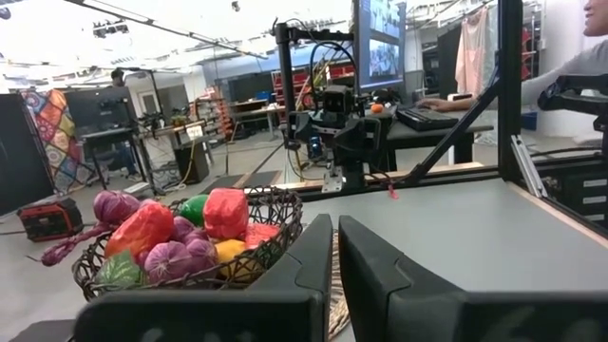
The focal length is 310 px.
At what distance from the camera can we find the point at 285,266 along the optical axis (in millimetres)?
68

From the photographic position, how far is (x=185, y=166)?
3.624m

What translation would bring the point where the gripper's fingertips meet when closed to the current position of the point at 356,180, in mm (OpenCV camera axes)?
(93, -4, 526)

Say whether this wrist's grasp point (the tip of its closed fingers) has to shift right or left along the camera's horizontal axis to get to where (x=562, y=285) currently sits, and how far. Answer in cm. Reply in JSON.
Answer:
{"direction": "right", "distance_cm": 25.4}

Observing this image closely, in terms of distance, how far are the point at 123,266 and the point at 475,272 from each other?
0.398 m

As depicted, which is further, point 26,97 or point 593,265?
point 26,97

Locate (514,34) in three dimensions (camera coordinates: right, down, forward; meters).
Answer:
(0.400, -0.268, 0.586)

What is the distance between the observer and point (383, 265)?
0.224ft

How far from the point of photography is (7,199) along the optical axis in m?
3.261

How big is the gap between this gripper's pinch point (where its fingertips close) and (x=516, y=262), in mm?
352

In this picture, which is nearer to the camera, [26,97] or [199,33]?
[26,97]

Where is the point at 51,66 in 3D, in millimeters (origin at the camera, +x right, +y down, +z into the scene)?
(-3271, -1384, 3904)

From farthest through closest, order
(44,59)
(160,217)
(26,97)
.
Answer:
(44,59) → (26,97) → (160,217)

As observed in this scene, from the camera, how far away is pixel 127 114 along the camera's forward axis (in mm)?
3612

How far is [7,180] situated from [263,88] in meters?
3.180

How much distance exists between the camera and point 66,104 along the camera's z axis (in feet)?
11.202

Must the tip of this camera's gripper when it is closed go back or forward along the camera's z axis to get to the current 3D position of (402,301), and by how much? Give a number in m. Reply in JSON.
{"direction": "back", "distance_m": 0.058}

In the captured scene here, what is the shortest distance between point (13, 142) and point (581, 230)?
14.988ft

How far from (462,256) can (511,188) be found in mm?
212

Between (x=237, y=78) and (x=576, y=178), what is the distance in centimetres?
440.5

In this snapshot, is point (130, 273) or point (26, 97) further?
point (26, 97)

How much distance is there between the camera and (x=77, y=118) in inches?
135.80

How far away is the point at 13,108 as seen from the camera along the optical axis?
330.1 centimetres

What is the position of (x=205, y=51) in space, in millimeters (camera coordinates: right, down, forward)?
(-1466, -1772, 4444)

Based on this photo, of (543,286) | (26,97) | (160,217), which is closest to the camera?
(543,286)

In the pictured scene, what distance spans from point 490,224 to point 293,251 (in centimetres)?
44.9

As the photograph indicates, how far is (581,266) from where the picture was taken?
332 mm
